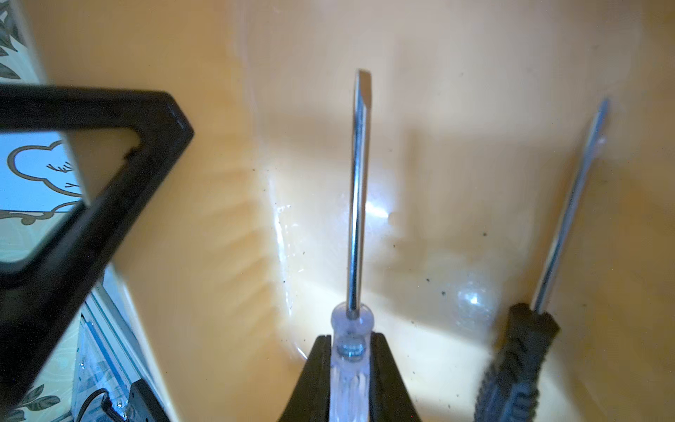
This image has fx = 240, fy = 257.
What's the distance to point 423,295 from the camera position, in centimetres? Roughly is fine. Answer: approximately 11 cm
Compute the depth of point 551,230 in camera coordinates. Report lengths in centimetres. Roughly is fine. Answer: approximately 8 cm
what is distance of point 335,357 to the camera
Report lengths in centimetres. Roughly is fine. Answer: approximately 8 cm
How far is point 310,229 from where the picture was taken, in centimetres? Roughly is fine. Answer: approximately 12 cm
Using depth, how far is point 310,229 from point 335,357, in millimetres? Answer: approximately 57 mm
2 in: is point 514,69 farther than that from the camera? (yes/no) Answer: yes
